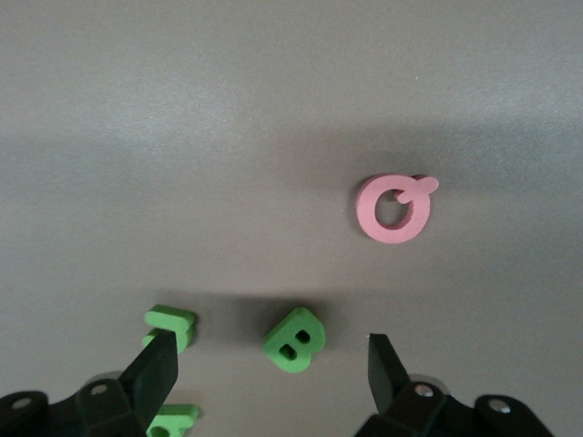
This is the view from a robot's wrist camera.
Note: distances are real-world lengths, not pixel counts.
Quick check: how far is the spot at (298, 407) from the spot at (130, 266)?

Approx. 121 mm.

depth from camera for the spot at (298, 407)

Approx. 198 mm.

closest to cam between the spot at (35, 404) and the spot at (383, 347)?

The spot at (35, 404).

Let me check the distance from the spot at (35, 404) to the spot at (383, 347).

Approx. 114 mm.

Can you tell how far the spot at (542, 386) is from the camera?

Approx. 184 mm.

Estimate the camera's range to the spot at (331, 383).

Approx. 193 mm.

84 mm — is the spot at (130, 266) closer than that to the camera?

No.

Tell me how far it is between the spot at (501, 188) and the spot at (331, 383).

Approx. 133 mm.

